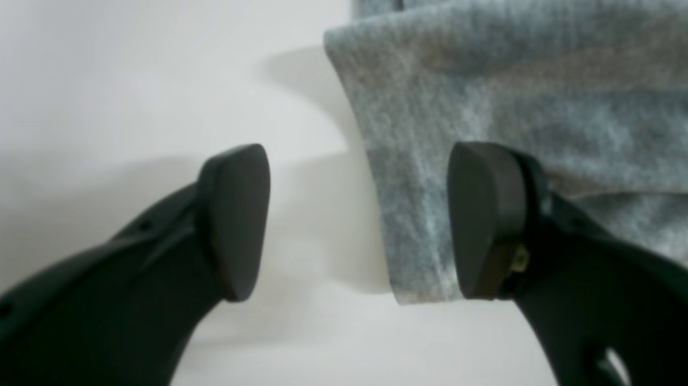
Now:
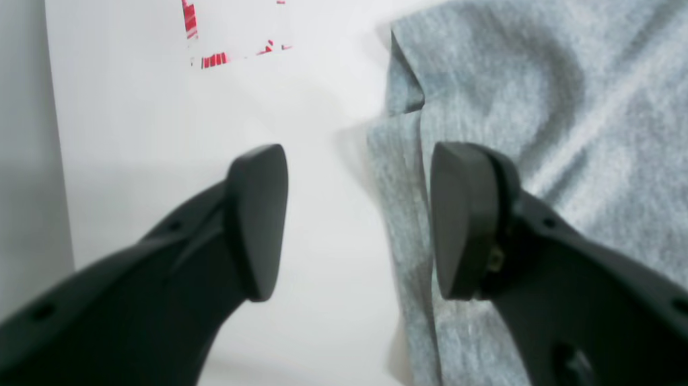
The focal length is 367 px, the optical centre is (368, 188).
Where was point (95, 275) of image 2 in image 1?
on the gripper
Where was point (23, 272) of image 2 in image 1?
out of view
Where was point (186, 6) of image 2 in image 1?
out of view
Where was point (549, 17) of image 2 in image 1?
out of view
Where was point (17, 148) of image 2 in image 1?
out of view
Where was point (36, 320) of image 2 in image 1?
on the gripper
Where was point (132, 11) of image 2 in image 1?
out of view
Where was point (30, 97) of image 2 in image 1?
out of view
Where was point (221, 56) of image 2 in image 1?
out of view
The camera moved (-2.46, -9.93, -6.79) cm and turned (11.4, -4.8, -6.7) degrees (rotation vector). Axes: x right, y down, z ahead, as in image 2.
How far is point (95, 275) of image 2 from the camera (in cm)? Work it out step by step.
Match in image 1: it moves with the camera, so can't triangulate
Depth by eye ≈ 6.1 cm
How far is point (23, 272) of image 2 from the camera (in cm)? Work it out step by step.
Match in image 1: out of view, so can't triangulate
Depth by eye ≈ 41.2 cm
